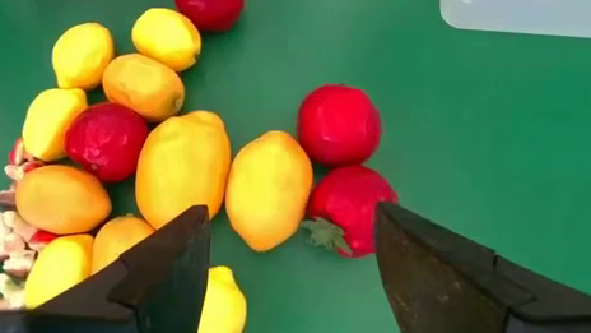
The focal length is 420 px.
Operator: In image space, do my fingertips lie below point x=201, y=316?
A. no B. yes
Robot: A
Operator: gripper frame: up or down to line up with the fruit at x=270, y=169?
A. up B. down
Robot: B
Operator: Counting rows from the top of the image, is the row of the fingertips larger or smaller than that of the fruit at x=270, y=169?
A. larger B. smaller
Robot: A
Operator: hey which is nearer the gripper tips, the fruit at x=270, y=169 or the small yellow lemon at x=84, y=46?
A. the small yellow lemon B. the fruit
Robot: B
